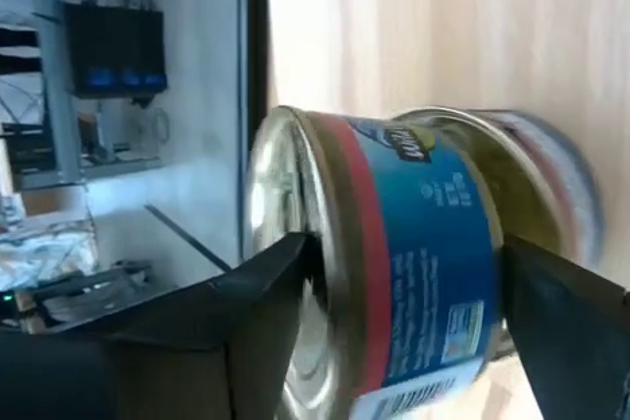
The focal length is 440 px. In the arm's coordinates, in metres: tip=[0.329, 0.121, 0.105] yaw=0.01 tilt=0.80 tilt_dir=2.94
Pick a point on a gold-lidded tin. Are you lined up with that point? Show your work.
Gold-lidded tin: at (366, 182)
Spot straight below the gripper: (403, 257)
Error right in the picture ≈ 0.002 m
Error up in the picture ≈ 0.021 m
Picture right, in the arm's axes = (cos(yaw), sin(yaw)) = (cos(0.01), sin(0.01)) = (1.000, 0.010)
Picture up, in the arm's axes = (-sin(yaw), cos(yaw)) = (-0.010, 1.000)
Move = error right × picture right + error up × picture up = 0.002 × (1.000, 0.010) + 0.021 × (-0.010, 1.000) = (0.002, 0.021) m
New position = tip + move = (0.329, 0.121) + (0.002, 0.021) = (0.331, 0.142) m
Length of the move = √(0.002² + 0.021²) = 0.021 m
Lined up (within 0.02 m)? 0.021 ≥ 0.02, so no
